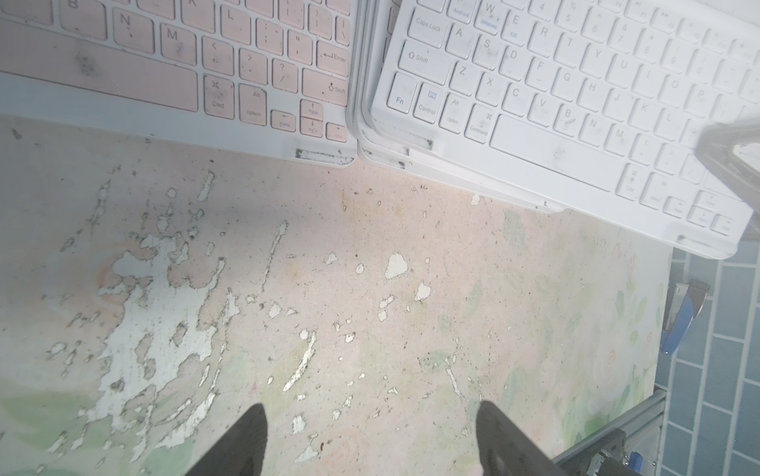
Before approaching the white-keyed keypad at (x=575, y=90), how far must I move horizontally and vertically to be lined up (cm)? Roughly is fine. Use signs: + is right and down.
+13, -10
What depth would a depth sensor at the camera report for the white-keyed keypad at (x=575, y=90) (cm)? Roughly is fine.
17
